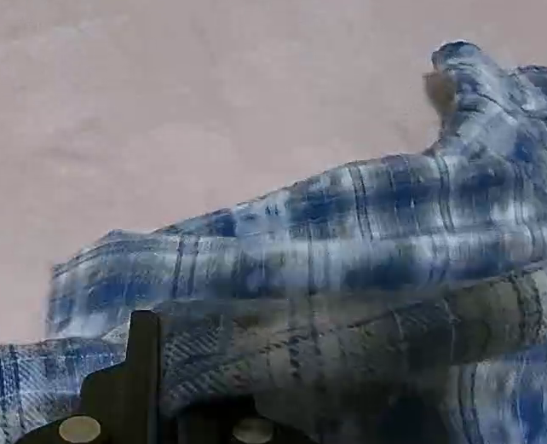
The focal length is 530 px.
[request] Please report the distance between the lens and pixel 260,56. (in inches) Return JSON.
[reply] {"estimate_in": 14}
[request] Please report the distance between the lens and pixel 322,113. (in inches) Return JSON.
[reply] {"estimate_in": 12}
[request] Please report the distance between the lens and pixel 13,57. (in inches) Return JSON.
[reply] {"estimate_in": 15}
